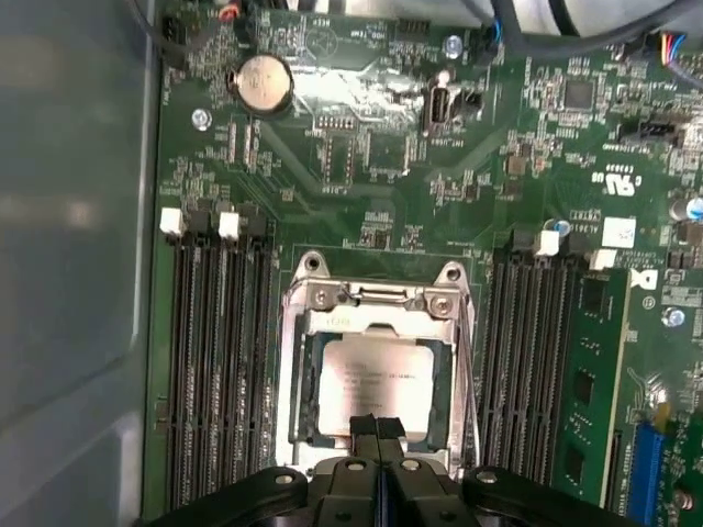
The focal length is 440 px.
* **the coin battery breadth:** 0.9 in
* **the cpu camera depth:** 6.7 in
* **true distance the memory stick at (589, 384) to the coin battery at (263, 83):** 6.5 in
